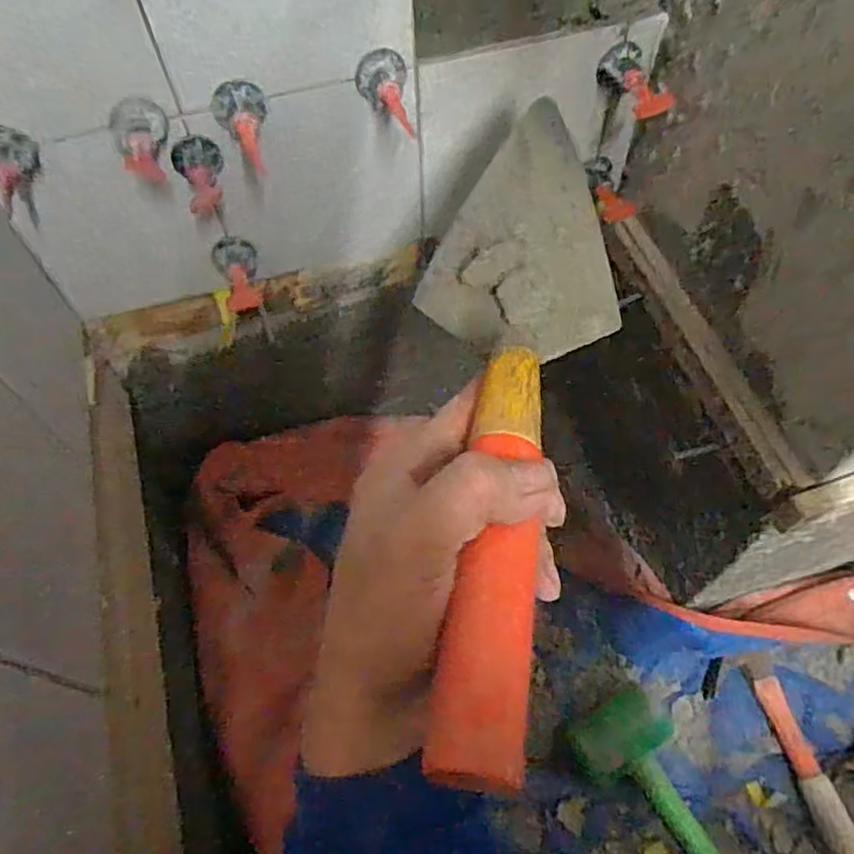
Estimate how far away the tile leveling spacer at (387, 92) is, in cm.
41.6
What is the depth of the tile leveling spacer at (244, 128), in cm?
40.8
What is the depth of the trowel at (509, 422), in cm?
30.4
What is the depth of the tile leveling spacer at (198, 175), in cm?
42.5
